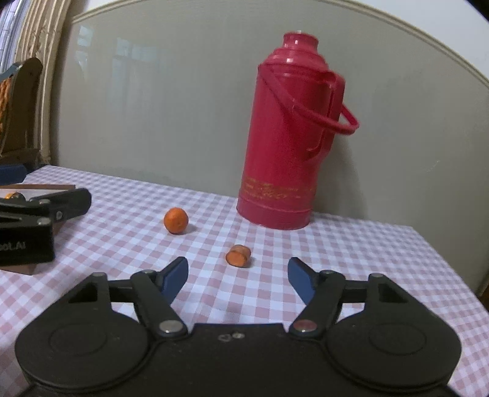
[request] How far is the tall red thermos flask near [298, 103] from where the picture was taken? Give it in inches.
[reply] Roughly 10.8 inches from the viewpoint.
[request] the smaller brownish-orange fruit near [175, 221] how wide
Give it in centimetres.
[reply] Looks like 3.8 centimetres.
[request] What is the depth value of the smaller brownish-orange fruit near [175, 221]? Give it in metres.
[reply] I'd estimate 0.325 metres.
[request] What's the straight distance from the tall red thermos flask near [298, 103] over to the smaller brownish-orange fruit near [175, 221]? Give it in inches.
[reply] Best guess: 9.4 inches.
